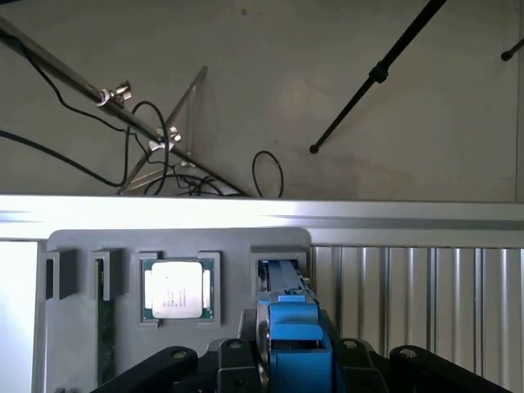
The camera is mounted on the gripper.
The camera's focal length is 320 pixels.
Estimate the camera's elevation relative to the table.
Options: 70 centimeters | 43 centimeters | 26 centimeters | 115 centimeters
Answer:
26 centimeters
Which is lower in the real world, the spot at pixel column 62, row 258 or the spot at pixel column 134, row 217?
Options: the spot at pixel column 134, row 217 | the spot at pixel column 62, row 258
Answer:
the spot at pixel column 134, row 217
